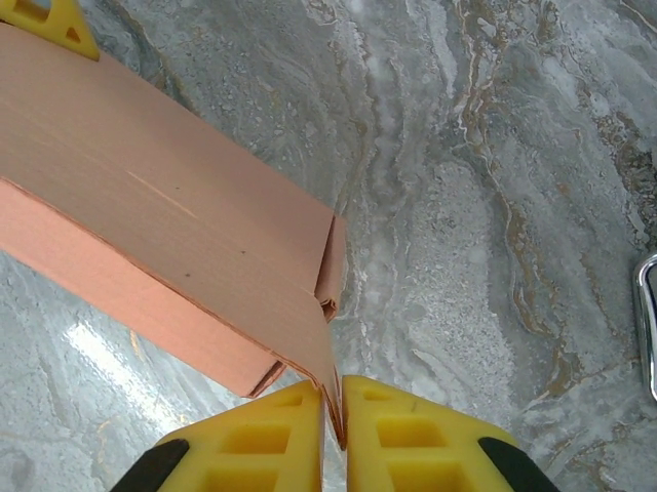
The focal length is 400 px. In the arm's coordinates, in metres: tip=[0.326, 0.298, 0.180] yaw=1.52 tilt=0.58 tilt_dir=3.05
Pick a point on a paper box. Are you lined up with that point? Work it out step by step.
Paper box: at (175, 237)
Spot straight below the gripper: (326, 339)
Gap right in the picture: about -0.039 m
Gap up in the picture: about 0.039 m
Picture right, in the arm's axes = (cos(yaw), sin(yaw)) = (cos(1.52), sin(1.52)) = (0.051, 0.999)
Picture up, in the arm's axes = (-sin(yaw), cos(yaw)) = (-0.999, 0.051)
Move = gap right * picture right + gap up * picture up = -0.039 * (0.051, 0.999) + 0.039 * (-0.999, 0.051) = (-0.041, -0.037) m
New position = tip + move = (0.326, 0.298) + (-0.041, -0.037) = (0.285, 0.261) m
Length of the move = sqrt((-0.041)^2 + (-0.037)^2) = 0.055 m
Lined up (within 0.02 m)? 0.055 >= 0.02, so no
